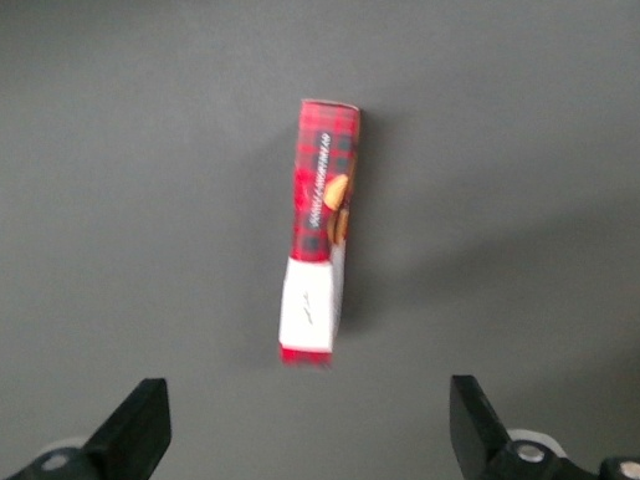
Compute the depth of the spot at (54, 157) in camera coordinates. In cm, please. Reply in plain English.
Estimated at 46.8 cm.
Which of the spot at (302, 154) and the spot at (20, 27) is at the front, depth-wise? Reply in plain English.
I'd say the spot at (302, 154).
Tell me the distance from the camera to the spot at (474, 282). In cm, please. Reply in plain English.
46.4 cm or so.
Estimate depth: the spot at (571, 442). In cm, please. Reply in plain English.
The spot at (571, 442) sits about 49.7 cm away.
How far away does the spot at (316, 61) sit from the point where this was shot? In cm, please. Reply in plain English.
It's about 42.8 cm away.
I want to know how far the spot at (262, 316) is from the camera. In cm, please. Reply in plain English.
I'd say 49.0 cm.
